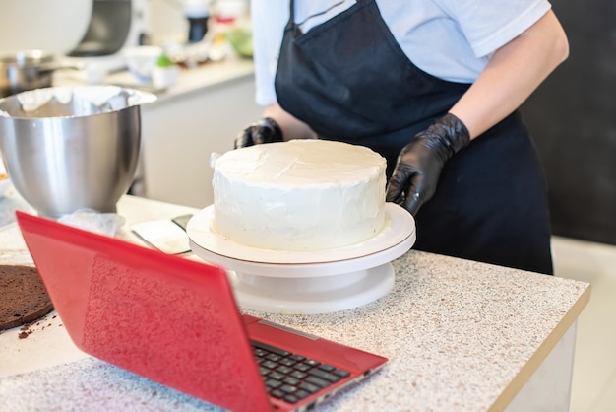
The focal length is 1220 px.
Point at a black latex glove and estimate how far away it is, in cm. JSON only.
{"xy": [425, 162], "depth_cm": 172.0}
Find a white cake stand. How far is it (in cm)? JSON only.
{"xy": [308, 268], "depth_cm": 141.9}
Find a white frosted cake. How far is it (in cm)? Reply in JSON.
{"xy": [299, 195], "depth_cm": 142.6}
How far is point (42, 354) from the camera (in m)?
1.422
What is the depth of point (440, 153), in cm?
175.2
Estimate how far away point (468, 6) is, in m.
1.732
